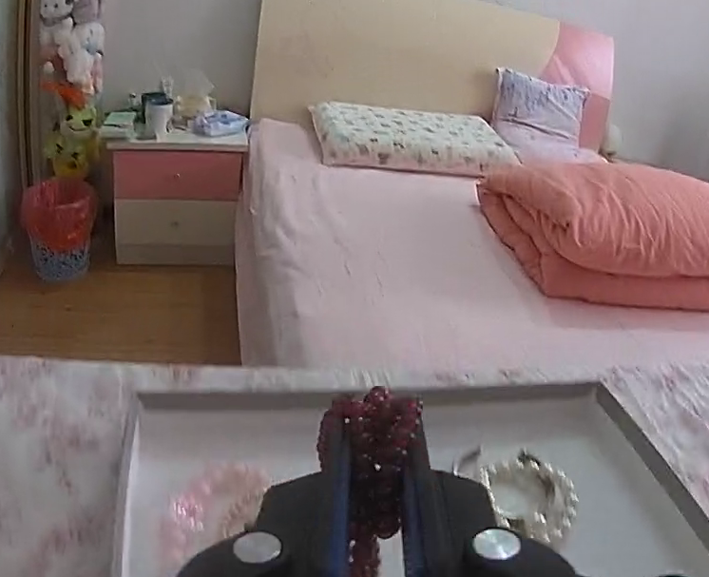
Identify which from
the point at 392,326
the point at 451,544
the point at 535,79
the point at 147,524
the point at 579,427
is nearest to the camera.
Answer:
the point at 451,544

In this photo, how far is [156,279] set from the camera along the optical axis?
6.193 feet

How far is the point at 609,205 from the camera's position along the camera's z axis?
47.63 inches

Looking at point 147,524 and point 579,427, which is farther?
point 579,427

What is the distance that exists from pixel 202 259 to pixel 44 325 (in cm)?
61.6

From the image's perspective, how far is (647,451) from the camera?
347 mm

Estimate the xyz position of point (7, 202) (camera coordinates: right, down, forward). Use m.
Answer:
(-1.260, -0.309, 1.834)

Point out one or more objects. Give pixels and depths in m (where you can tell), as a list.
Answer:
- dark red bead necklace (373, 442)
- grey tray (654, 461): 0.340 m
- pink bead bracelet (207, 513)
- nightstand (179, 193): 1.861 m
- bed (426, 250): 1.355 m

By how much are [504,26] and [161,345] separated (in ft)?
5.619

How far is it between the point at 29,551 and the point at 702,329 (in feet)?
4.531

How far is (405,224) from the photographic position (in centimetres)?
145.8

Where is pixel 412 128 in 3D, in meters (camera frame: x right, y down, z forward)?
(0.194, -0.537, 1.910)

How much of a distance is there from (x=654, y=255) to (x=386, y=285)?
1.987 feet

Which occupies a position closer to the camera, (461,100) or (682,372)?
(682,372)

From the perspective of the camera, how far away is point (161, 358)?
1.547 meters

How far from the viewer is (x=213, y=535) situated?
281mm

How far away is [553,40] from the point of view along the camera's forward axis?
2139 millimetres

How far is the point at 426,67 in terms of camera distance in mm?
2096
